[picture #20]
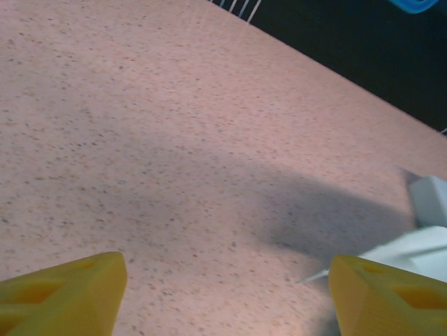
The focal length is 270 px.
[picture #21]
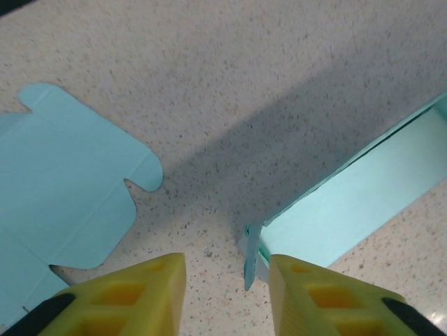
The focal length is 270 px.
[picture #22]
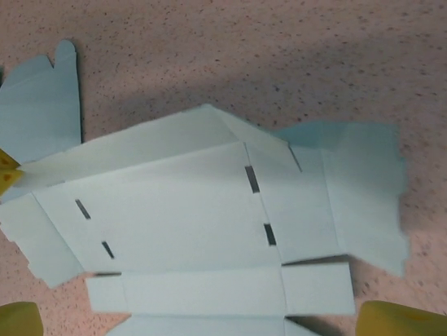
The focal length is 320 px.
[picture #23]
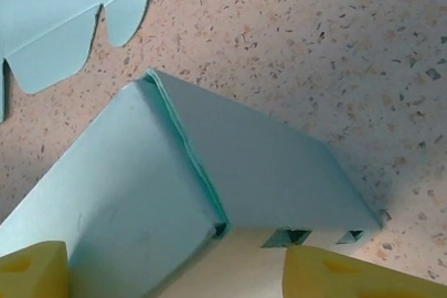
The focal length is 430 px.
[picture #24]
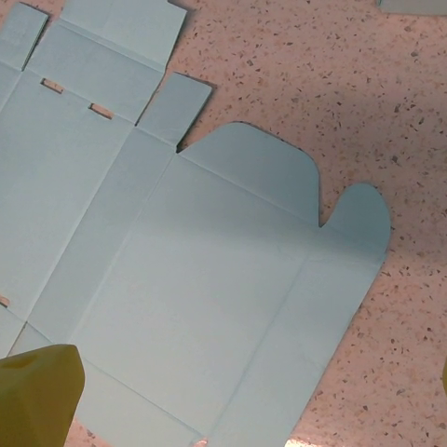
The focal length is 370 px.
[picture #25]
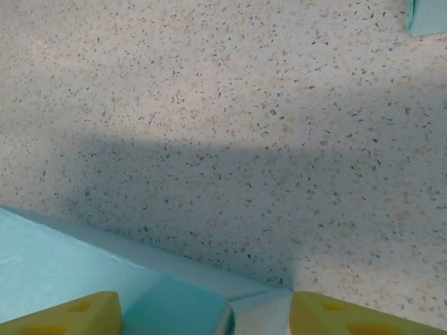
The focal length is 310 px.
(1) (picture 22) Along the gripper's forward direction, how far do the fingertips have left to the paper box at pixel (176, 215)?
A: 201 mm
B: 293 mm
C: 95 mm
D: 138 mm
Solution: D: 138 mm
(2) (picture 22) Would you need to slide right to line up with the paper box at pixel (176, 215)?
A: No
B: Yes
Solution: A: No
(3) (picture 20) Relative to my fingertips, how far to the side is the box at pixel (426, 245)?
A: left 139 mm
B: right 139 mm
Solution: B: right 139 mm
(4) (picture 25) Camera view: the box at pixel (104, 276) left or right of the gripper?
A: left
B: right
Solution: A: left
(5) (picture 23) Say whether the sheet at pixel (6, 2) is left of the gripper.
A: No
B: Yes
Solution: B: Yes
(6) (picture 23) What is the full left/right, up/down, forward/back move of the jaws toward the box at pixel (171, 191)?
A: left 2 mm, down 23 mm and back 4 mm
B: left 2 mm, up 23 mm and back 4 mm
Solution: B: left 2 mm, up 23 mm and back 4 mm
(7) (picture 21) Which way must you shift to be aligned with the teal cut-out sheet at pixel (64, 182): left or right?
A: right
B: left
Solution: B: left
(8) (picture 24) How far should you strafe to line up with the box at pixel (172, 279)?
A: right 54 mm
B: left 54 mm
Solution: B: left 54 mm
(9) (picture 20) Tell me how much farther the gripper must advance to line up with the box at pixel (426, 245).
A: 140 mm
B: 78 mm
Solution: B: 78 mm
